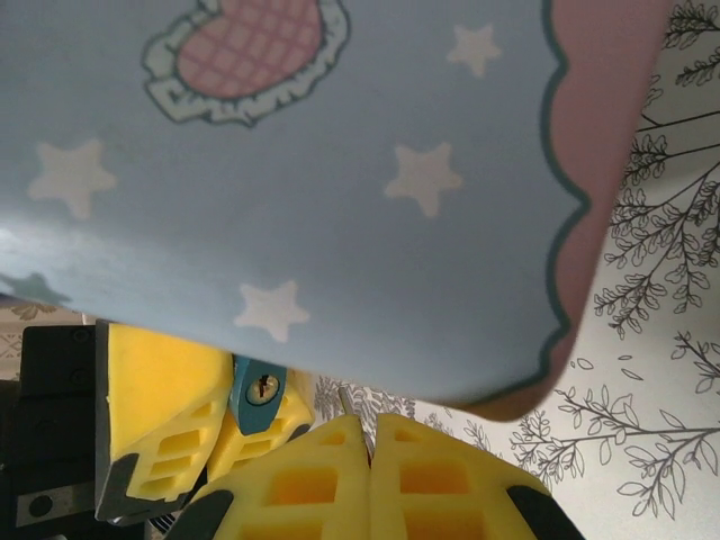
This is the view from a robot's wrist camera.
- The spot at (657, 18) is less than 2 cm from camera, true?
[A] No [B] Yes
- A
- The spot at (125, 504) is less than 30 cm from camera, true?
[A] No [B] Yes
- B
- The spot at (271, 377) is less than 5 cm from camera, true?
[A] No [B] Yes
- A
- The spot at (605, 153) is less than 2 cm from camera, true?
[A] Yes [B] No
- B
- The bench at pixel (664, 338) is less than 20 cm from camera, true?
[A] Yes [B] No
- A
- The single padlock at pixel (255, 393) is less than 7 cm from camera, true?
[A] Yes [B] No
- B
